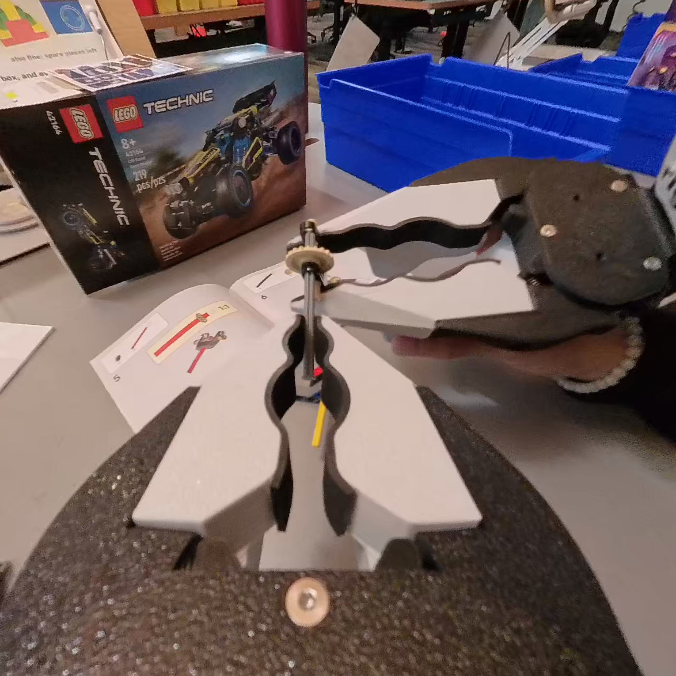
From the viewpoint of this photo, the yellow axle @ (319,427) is 20.7 centimeters away.
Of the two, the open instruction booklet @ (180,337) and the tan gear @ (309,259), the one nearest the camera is the tan gear.
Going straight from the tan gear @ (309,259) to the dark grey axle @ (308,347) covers 3.9 centimeters.
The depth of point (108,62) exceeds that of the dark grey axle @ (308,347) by 15.1 centimeters.
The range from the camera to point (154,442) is 7.5 centimeters.
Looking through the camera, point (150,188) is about 29.1 centimeters away.
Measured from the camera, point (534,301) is 15.7 centimeters away.
